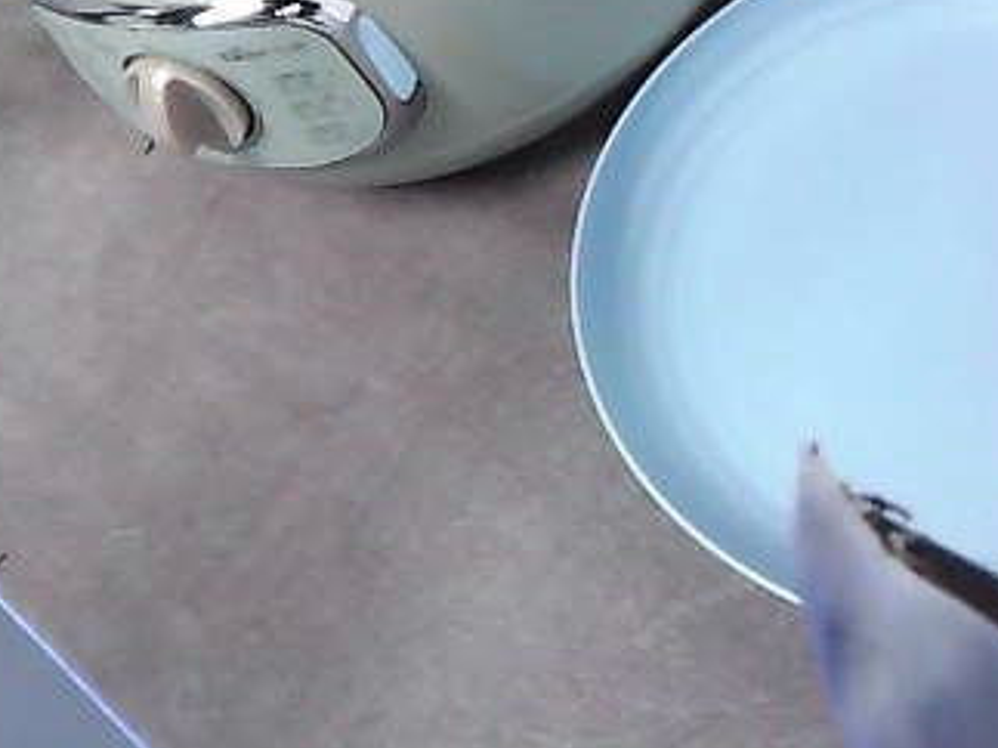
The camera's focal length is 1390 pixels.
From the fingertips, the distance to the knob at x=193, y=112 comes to twenty-seven centimetres.
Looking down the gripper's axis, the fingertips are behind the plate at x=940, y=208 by twenty-three centimetres.
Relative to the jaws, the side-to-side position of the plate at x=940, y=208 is sixteen centimetres to the right.
